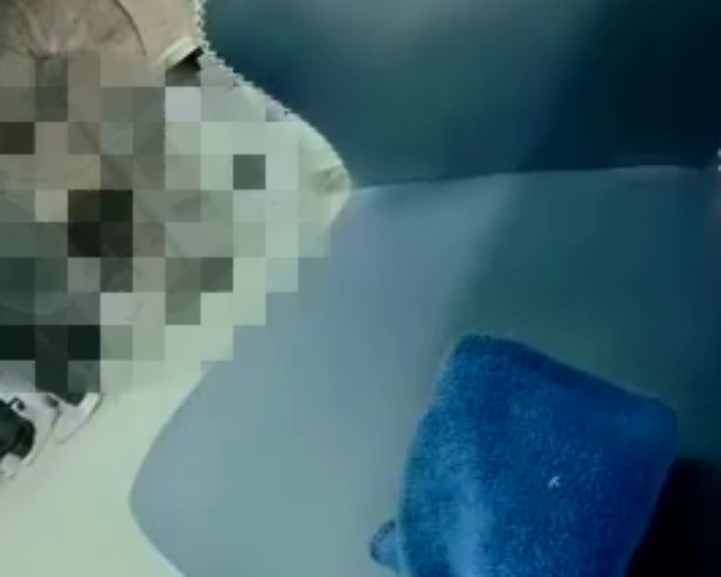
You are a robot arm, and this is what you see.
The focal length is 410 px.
What distance is the cloth at column 532, row 464 from the camera at?
(A) 3.7 in
(B) 7.0 in

A

Looking from the camera, how much further away is pixel column 437, row 139 than pixel column 632, row 85?
(A) 3.2 in
(B) 5.0 in

B

Between pixel column 424, row 82 and the seat at column 451, row 280, which is at greater depth?
(A) the seat at column 451, row 280
(B) pixel column 424, row 82

B

Less than 6 in between the lens and pixel column 437, row 218?
(A) Yes
(B) No

B

